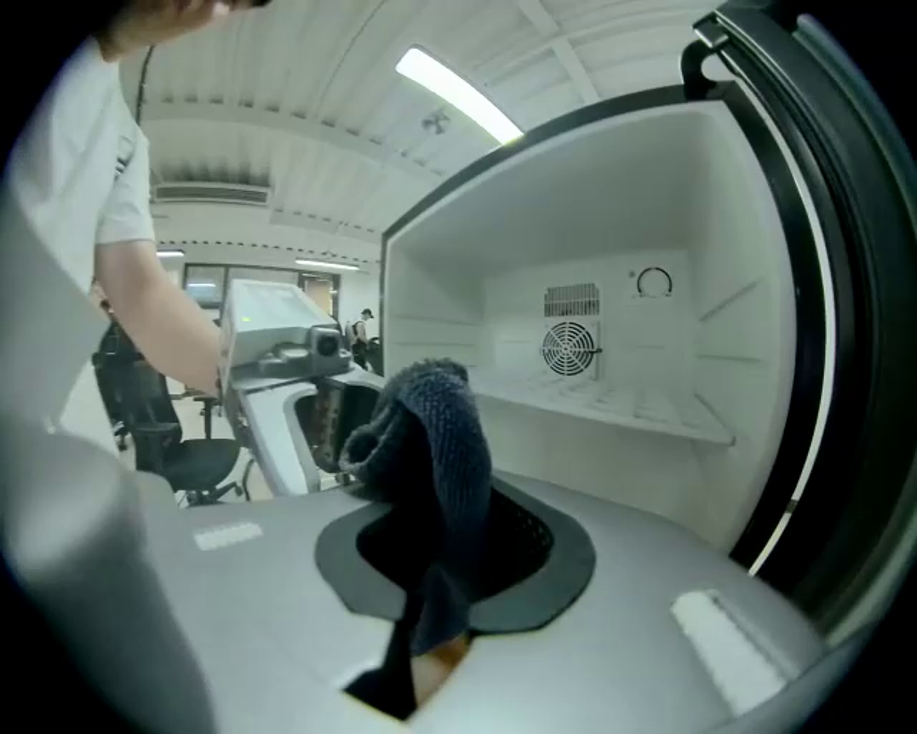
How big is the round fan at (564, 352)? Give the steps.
Physical size ~ 8.0 cm
Endpoints: (550, 367), (588, 329)
Size in the image = sqrt((588 - 550)**2 + (367 - 329)**2) = 54 px
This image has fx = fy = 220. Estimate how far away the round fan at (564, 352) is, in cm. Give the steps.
Depth = focal length * physical size / size in the image = 220 * 8.0 / 54 = 32.6 cm
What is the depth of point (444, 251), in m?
0.305
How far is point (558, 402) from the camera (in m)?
0.178
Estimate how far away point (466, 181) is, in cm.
16.9
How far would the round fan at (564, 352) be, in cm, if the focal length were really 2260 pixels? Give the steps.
Depth = focal length * physical size / size in the image = 2260 * 8.0 / 54 = 334.8 cm
